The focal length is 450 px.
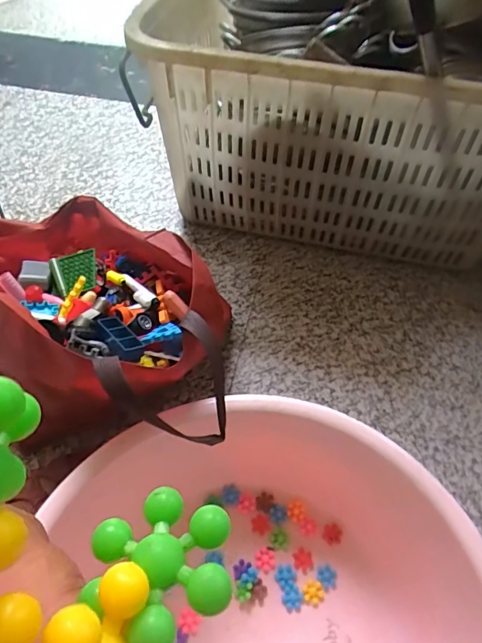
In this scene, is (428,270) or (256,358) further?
(428,270)

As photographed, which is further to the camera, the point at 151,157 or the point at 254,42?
the point at 151,157

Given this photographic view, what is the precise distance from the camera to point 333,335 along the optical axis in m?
0.807

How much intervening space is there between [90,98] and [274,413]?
116.4 cm

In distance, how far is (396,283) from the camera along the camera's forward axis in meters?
0.887

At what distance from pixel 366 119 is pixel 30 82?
124.3cm

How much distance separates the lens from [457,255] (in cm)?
84.9

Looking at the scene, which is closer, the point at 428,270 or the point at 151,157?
the point at 428,270

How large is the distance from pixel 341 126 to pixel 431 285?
0.378m

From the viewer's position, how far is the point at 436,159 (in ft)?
2.240

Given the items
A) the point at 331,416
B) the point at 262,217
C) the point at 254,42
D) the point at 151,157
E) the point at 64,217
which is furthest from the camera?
the point at 151,157

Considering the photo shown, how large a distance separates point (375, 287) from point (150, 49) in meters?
0.560

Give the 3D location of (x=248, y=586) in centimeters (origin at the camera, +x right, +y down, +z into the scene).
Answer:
(1.0, 33.1, 55.7)

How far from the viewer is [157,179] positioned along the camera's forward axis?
41.87 inches

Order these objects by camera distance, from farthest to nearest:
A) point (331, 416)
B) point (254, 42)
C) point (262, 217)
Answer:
point (262, 217), point (254, 42), point (331, 416)

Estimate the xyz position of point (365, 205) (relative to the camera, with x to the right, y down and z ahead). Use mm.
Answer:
(217, -202, 780)

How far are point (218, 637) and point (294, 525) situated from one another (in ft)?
0.521

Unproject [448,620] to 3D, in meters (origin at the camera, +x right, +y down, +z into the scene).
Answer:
(0.241, 0.347, 0.519)

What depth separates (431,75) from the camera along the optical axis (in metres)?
0.584

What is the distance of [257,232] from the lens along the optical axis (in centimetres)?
93.8

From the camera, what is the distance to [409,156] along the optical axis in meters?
0.688

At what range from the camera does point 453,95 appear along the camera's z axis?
0.601m

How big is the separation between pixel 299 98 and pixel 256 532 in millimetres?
617
